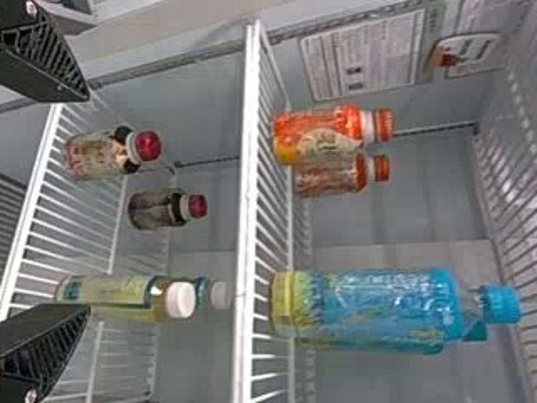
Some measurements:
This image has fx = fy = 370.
1. Do you know how wide the bottle at pixel (140, 298) is? No need to be exact. Tell me briefly.
Approximately 5 cm.
2. How far is the bottle at pixel (140, 298) from where the picture was taken? No need to be exact. Tell me briefly.
Around 42 cm.
